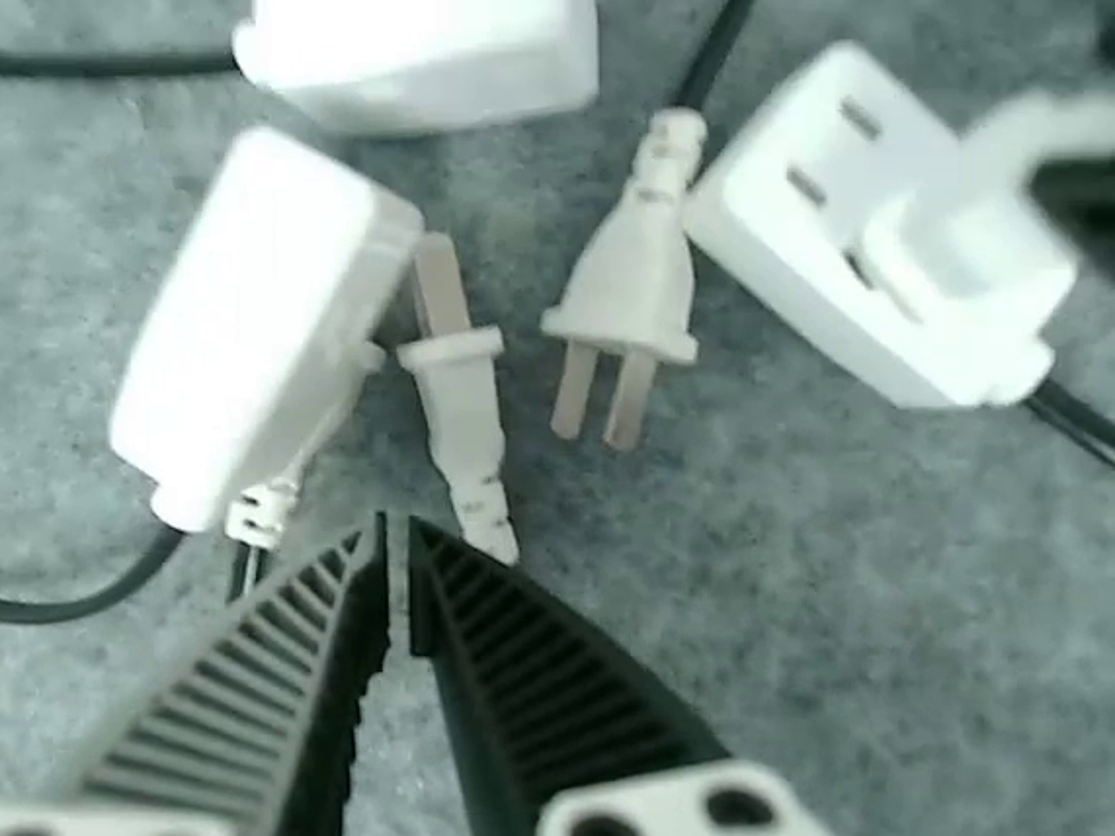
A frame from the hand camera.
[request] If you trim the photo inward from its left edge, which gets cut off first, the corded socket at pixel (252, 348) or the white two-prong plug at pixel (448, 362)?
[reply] the corded socket
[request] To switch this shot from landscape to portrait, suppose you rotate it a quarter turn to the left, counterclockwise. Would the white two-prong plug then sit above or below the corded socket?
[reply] above
